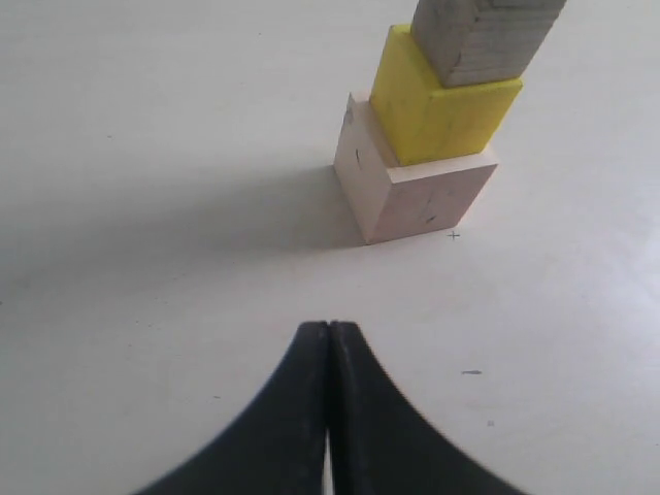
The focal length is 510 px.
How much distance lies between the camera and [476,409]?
323mm

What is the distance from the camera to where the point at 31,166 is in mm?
370

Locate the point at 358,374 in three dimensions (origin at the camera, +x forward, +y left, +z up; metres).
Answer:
(0.090, -0.005, -0.027)

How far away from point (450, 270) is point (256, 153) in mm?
178

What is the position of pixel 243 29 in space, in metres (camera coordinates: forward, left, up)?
(0.490, 0.081, 0.188)

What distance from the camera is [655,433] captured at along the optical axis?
33.3cm

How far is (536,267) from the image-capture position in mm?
391

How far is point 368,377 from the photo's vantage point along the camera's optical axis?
0.090m

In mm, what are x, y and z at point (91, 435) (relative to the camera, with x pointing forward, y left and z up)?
(281, 130, -115)

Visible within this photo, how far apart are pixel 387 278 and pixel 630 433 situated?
0.183m

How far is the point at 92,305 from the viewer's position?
0.320 m

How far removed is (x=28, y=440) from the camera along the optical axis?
275 mm

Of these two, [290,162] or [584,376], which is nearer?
[584,376]

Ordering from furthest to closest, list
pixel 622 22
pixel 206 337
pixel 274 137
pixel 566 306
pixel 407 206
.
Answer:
pixel 622 22 > pixel 274 137 > pixel 566 306 > pixel 407 206 > pixel 206 337

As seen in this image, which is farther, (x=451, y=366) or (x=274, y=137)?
(x=274, y=137)

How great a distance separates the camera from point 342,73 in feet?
1.571

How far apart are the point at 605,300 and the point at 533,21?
0.232 meters

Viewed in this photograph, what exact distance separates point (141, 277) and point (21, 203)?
10.2cm

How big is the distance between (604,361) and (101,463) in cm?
32.5

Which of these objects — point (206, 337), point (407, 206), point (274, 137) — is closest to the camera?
point (206, 337)

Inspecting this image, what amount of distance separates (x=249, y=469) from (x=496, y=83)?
0.268 metres

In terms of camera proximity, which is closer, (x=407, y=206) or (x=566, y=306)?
(x=407, y=206)

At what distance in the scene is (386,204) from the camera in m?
0.333
